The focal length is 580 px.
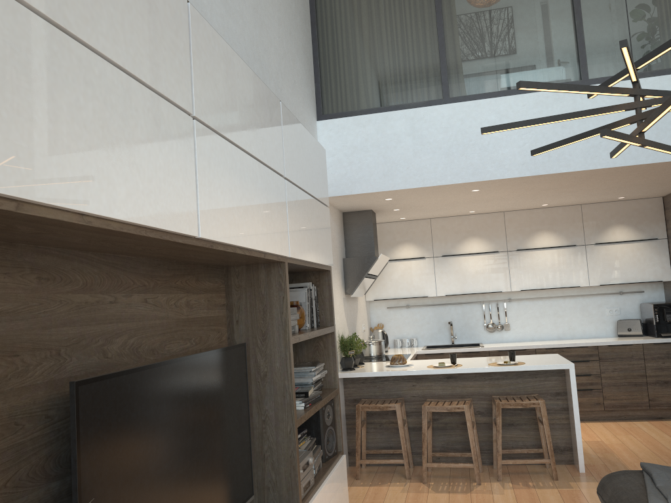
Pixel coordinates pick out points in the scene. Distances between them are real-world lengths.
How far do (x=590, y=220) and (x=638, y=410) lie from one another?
2134mm

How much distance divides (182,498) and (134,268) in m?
0.81

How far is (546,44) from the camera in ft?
16.1

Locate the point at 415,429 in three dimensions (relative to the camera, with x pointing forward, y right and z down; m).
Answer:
(5.08, 0.70, 1.56)

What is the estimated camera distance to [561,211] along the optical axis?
265 inches

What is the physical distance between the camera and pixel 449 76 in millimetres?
5065

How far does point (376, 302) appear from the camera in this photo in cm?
742

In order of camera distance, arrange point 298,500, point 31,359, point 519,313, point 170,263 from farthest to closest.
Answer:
point 519,313 > point 298,500 > point 170,263 > point 31,359

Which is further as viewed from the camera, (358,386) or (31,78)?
(358,386)

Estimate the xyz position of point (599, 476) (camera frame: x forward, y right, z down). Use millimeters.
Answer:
(4459, 2029, 1727)

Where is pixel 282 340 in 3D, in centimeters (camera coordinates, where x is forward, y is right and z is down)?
(276, -25, 42)

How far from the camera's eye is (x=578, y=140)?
250 cm

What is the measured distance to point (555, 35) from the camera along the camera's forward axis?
16.1ft

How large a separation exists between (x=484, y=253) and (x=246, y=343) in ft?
15.3

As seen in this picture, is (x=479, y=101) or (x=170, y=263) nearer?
(x=170, y=263)

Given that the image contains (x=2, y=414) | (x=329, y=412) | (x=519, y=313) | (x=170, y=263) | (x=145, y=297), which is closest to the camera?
(x=2, y=414)

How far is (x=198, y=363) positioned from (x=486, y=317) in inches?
216

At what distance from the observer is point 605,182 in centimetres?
536

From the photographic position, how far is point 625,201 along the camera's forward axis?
260 inches

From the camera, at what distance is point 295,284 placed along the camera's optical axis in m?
3.59

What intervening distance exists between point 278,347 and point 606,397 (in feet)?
15.9

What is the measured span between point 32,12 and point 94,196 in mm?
386

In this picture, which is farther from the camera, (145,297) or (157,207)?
(145,297)
